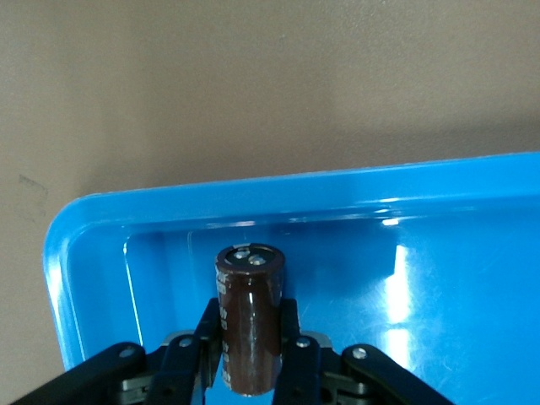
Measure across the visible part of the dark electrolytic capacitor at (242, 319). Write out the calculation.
Actual size ~ 2.5 cm
Endpoints: (221, 319), (279, 319)
Apparent size = 279 - 221 = 58 px
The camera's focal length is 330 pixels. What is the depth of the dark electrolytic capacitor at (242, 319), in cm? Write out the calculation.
Depth = focal length * actual size / apparent size = 330 * 2.5 / 58 = 14.2 cm
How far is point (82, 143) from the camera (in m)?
0.172
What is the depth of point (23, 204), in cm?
18.6
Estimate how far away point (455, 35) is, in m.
0.132
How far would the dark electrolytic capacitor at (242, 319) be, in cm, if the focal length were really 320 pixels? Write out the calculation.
Depth = focal length * actual size / apparent size = 320 * 2.5 / 58 = 13.8 cm
